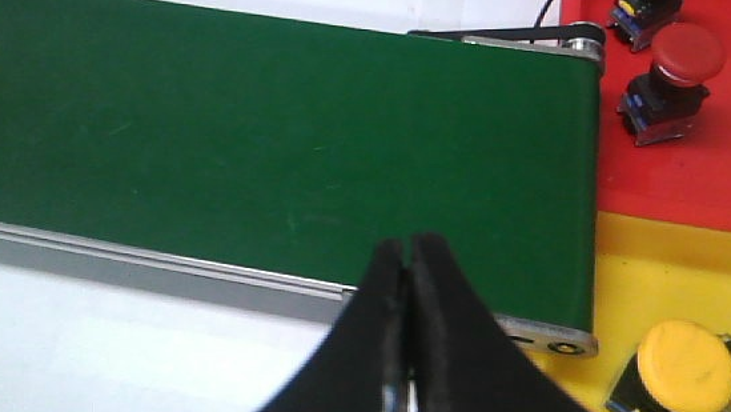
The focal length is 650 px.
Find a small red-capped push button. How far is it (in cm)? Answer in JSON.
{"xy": [687, 51], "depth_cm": 35.4}
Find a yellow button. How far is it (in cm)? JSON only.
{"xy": [687, 371], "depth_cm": 26.4}
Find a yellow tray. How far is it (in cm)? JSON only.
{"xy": [661, 271], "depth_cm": 36.5}
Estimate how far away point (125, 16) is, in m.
0.384
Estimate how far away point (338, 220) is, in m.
0.314
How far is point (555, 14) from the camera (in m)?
0.467
